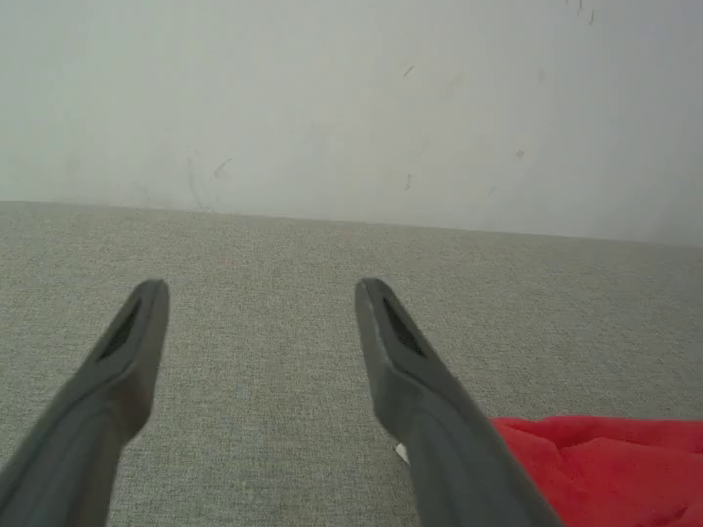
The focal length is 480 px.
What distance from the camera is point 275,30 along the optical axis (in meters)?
0.48

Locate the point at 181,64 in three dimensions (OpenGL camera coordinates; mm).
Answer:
(-182, 215, -490)

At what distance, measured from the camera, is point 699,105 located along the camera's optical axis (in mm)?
594

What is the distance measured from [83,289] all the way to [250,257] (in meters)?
0.12

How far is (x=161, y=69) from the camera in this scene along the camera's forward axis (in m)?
0.49

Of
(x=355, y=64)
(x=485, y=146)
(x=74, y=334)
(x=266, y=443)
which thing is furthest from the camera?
(x=485, y=146)

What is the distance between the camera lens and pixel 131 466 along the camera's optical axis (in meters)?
0.21

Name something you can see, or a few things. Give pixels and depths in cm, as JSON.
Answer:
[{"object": "garment", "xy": [682, 491], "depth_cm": 21.5}]

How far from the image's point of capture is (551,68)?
1.796 feet

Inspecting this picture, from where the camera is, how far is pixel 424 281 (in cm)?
37.4

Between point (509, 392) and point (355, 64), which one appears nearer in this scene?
point (509, 392)

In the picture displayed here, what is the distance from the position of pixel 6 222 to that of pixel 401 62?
42.2 centimetres

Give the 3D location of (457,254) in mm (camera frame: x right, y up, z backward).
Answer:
(87, 8, -425)

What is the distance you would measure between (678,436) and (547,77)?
1.345 ft

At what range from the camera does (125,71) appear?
0.49 metres

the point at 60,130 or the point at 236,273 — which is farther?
the point at 60,130

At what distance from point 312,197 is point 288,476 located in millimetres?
420

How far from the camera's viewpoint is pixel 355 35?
19.61 inches
